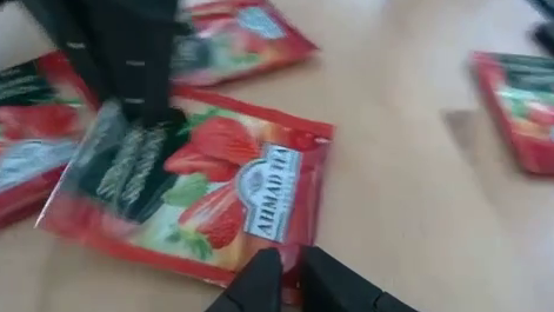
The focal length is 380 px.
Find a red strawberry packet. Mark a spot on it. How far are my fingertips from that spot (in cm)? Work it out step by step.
Where the fingertips would meet: pixel (287, 256), depth ≈ 11.0 cm
Red strawberry packet: pixel (181, 196), depth ≈ 10.9 cm
Forward = object depth - fingertip depth = 10.9 - 11.0 = -0.1 cm
Right of the fingertips ≈ -3.0 cm
Down from the fingertips ≈ -1.7 cm
Distance = √(forward² + right² + down²) = √((-0.1)² + (-3.0)² + (-1.7)²) = 3.4 cm
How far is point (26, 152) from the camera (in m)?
0.113
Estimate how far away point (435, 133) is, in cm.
12.2
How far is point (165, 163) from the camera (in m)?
0.116
